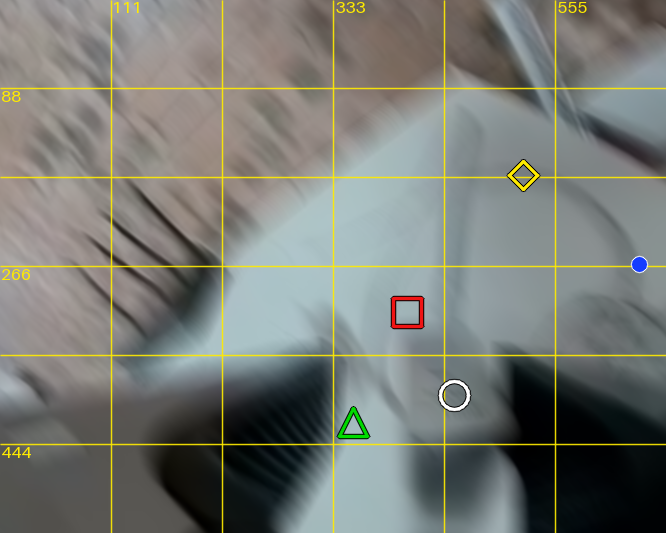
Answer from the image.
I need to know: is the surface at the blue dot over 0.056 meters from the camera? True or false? true
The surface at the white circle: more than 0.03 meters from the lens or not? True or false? true
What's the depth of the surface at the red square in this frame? 0.214 meters
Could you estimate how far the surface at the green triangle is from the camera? 0.191 meters
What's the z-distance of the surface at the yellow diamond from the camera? 0.199 meters
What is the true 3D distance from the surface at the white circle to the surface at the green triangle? 0.129 meters
